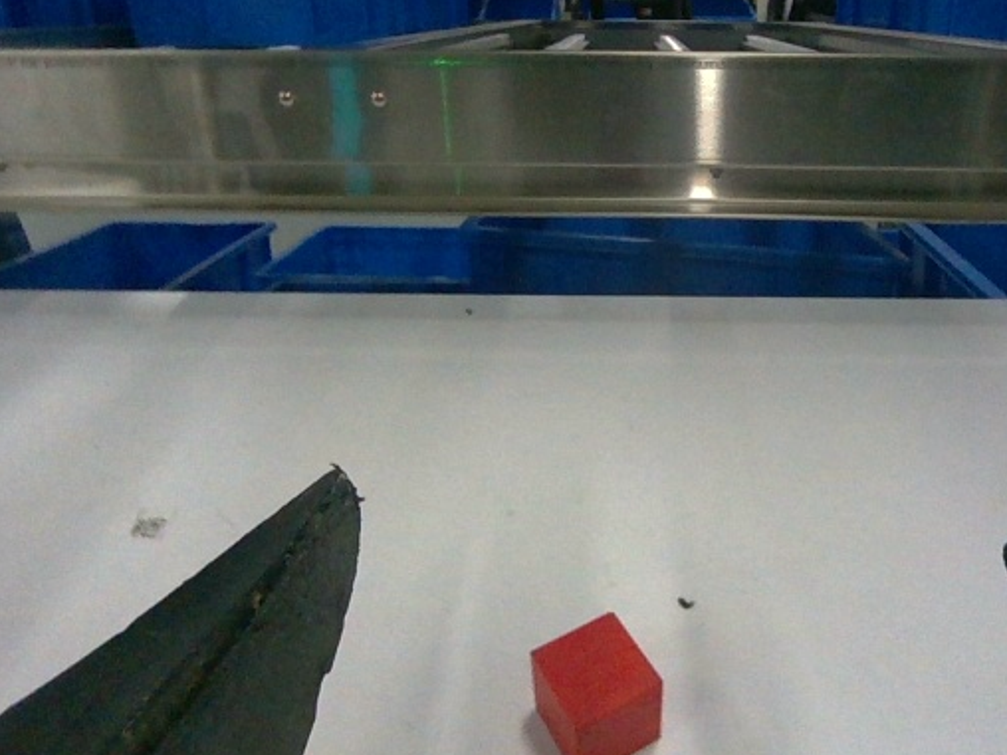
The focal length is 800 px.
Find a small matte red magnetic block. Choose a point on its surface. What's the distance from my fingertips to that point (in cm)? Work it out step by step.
Where the fingertips would meet: at (689, 504), depth: about 10.1 cm
Small matte red magnetic block: at (595, 692), depth: about 27.0 cm
Ahead = object depth - fingertip depth = 27.0 - 10.1 = 16.9 cm
Right of the fingertips: about -1.7 cm
Down from the fingertips: about 10.2 cm
Total distance = sqrt(ahead^2 + right^2 + down^2) = sqrt(16.9^2 + (-1.7)^2 + 10.2^2) = 19.8 cm
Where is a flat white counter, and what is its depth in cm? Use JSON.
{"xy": [758, 425], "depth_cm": 45.4}
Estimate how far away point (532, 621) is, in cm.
33.6
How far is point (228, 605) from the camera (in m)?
0.075
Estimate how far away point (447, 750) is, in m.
0.286
